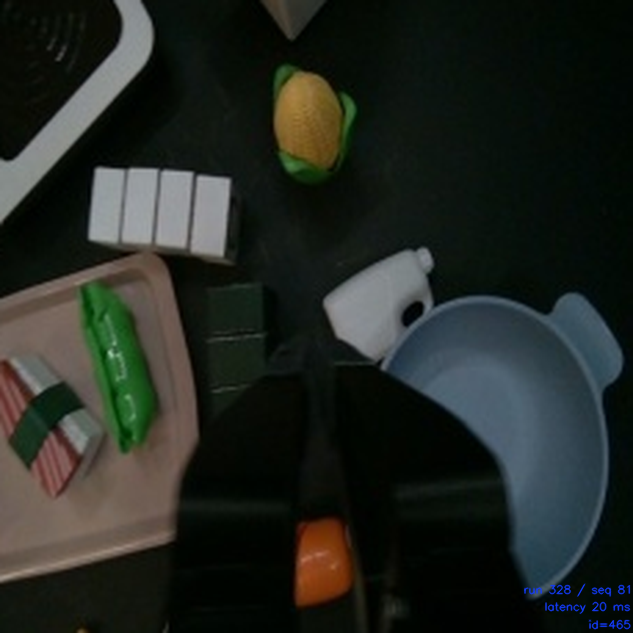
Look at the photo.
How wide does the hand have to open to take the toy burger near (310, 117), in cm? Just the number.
4.3

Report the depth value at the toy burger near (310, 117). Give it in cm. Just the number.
22.4

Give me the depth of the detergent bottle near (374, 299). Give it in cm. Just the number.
26.0

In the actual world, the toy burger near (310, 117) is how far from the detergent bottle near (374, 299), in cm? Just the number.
8.9

